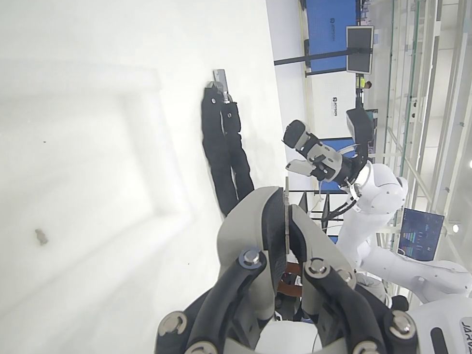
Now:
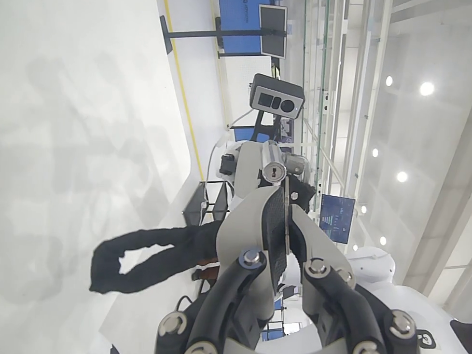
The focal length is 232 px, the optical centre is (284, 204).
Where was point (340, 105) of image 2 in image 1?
[430, 112]
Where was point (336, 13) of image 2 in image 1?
[427, 16]
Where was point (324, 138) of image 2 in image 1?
[410, 147]
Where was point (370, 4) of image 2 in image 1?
[467, 3]
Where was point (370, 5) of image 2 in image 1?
[466, 5]
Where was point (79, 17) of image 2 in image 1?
[233, 86]
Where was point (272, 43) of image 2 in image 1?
[358, 60]
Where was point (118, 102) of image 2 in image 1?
[249, 137]
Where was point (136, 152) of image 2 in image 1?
[256, 170]
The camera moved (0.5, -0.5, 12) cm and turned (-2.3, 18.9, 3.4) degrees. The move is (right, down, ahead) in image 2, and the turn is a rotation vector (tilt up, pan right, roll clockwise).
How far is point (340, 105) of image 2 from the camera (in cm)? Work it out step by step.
Same point in image 1: (430, 112)
Lens distortion: small
With the camera's turn undone = (430, 112) rotated by (2.3, -18.9, -3.4) degrees = (335, 108)
Parallax in x = 335 − 340 = -5 px, too small to triangulate
Estimated depth ≈ 510.0 cm
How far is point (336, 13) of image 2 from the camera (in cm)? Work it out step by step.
Same point in image 1: (427, 16)
Lens distortion: too large to triangulate
Estimated depth ≈ 417.8 cm
